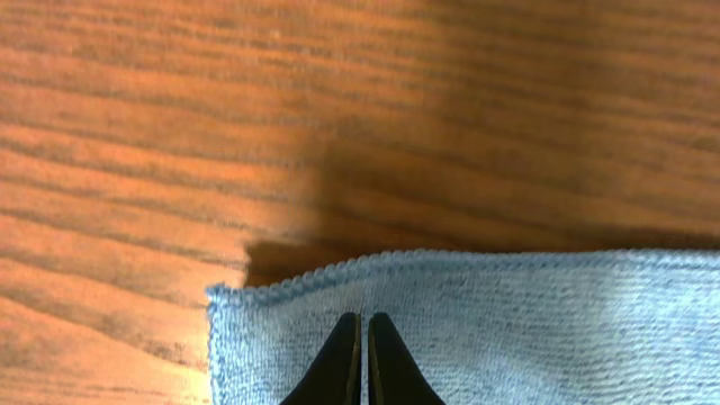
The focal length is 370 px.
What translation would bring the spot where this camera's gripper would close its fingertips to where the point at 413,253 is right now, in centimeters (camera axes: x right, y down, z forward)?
(1.5, -1.9, 0.8)

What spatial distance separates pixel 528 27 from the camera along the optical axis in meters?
0.10

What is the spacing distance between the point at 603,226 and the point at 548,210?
17mm

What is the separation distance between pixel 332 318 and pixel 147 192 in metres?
0.07

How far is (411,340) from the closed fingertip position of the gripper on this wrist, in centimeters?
1.9

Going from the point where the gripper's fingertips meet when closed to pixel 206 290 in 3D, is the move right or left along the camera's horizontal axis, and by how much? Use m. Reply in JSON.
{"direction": "left", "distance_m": 0.045}

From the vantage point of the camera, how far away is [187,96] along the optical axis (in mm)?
105

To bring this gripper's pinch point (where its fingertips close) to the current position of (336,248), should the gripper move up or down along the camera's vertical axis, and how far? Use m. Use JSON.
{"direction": "up", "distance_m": 0.021}

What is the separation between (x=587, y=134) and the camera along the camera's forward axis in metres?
0.10

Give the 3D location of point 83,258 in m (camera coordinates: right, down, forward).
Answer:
(-0.083, 0.016, 0.108)

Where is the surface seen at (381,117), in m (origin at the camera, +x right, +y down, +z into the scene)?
(0.005, -0.024, 0.104)

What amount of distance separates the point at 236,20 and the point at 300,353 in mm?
98

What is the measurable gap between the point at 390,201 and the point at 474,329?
4.4 centimetres

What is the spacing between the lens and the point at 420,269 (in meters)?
0.10

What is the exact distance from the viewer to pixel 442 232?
10.5cm

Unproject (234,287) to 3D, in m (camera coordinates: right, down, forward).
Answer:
(-0.038, 0.025, 0.107)

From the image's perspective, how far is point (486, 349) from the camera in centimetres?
10.5

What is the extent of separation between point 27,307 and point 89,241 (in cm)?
2.8

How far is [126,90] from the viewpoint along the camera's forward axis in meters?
0.11

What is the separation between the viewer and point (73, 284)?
0.11 m

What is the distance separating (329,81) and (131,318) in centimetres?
9.1

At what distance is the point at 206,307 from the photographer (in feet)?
0.35
